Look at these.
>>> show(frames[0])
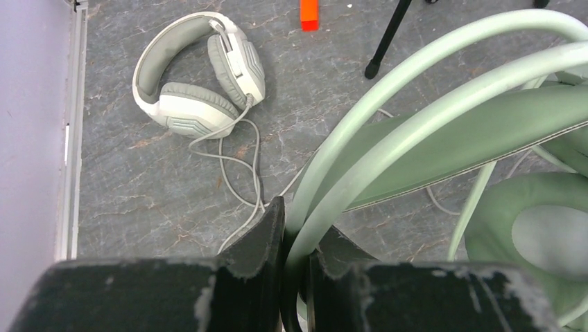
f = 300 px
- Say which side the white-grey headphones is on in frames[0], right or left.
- left
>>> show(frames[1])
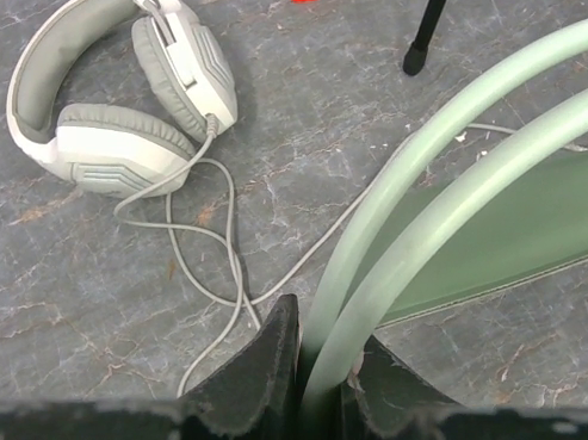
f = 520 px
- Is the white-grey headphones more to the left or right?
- left
